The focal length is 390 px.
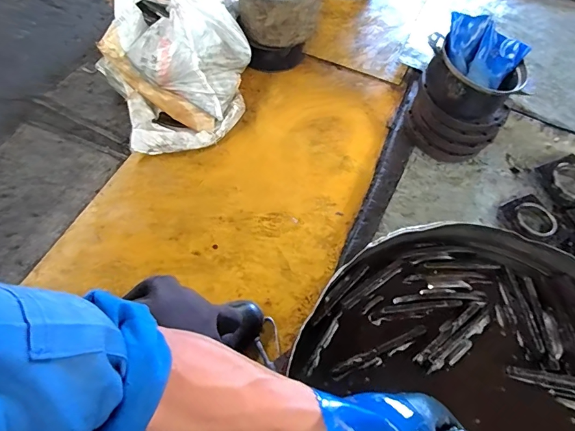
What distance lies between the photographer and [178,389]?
13.95 inches

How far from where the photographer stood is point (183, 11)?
1077 millimetres

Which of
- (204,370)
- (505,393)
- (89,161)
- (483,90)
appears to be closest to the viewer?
(204,370)

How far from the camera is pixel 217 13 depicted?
1174 mm

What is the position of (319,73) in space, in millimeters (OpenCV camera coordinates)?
(117, -525, 1385)

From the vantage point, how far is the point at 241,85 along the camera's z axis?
131.5 cm

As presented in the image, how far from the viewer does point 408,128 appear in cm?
121.2

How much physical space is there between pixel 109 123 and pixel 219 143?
14.03 inches

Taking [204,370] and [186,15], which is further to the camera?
[186,15]

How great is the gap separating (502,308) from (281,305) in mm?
492

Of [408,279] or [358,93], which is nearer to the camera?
[408,279]

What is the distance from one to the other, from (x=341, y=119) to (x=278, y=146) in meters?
0.244

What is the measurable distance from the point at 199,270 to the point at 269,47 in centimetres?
79.1

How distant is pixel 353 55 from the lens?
1.429 metres

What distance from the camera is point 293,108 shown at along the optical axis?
1304 mm

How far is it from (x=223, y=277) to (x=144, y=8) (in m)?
0.866

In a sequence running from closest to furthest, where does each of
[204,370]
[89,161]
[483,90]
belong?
[204,370] → [483,90] → [89,161]

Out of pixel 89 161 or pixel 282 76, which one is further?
pixel 282 76

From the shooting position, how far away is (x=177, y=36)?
1.084m

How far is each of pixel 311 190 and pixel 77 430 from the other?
0.929 m

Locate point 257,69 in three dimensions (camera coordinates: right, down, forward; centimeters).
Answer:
(-11.0, -53.1, 136.2)

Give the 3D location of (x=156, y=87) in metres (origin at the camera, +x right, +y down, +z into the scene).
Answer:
(-0.394, -0.388, 1.123)

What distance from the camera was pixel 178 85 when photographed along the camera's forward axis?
1.141m
